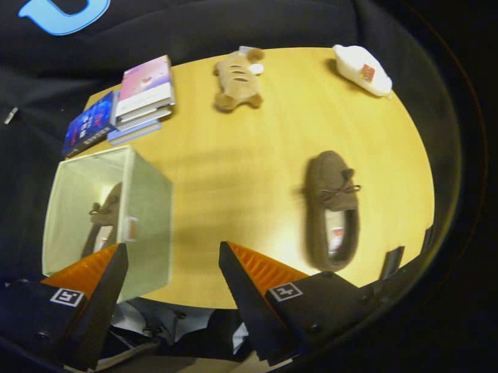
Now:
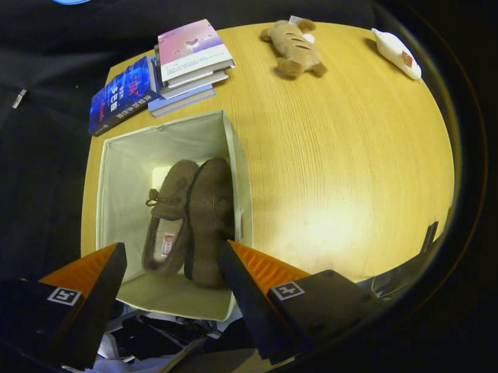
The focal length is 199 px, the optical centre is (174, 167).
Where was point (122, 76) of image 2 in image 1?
[93, 107]
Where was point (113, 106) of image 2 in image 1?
[82, 134]
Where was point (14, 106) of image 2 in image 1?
[6, 122]
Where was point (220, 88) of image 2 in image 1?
[165, 122]
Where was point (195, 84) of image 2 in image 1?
[144, 119]
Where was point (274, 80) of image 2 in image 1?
[212, 113]
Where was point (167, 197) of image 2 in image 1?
[103, 209]
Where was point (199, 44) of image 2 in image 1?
[150, 82]
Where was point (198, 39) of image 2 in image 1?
[151, 77]
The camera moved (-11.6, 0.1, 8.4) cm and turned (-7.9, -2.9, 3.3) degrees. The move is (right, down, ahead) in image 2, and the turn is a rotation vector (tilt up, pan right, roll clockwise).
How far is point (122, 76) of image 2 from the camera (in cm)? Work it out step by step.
In image 1: (93, 107)
Lens distortion: too large to triangulate
Depth ≈ 52.9 cm
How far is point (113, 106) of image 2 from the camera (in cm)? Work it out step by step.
In image 1: (82, 134)
Lens distortion: too large to triangulate
Depth ≈ 51.0 cm
